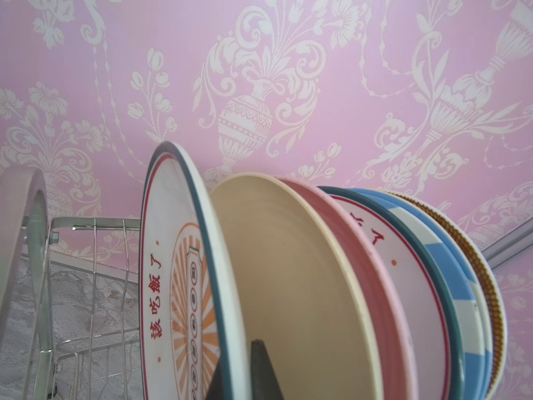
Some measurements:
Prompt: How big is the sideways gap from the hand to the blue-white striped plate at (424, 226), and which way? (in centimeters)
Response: right 12.7

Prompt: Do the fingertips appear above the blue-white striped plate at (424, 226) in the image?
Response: no

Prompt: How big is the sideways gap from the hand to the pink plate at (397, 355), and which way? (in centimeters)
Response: right 6.0

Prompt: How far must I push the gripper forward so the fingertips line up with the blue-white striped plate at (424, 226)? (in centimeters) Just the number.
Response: 8.9

